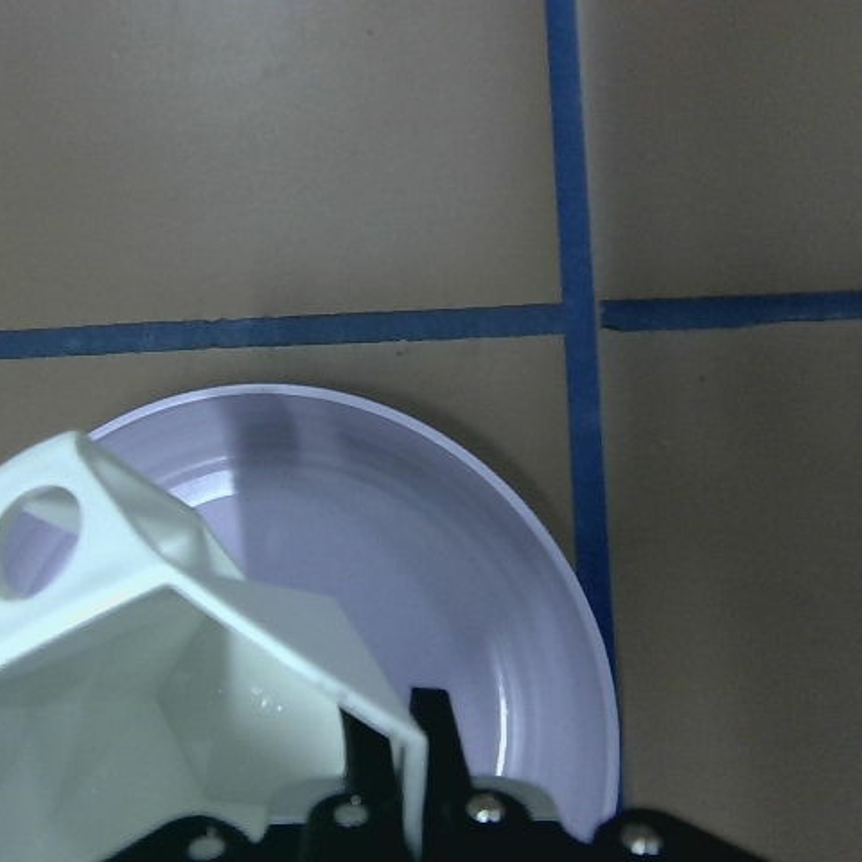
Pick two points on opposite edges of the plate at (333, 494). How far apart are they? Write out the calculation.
Real span ≈ 14.8 cm
Edge pixels: (215, 388), (618, 740)
Apparent span = √((618 − 215)² + (740 − 388)²) = 535 px
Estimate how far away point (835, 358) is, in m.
0.251
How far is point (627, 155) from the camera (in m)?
0.264
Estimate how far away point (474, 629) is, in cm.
24.7
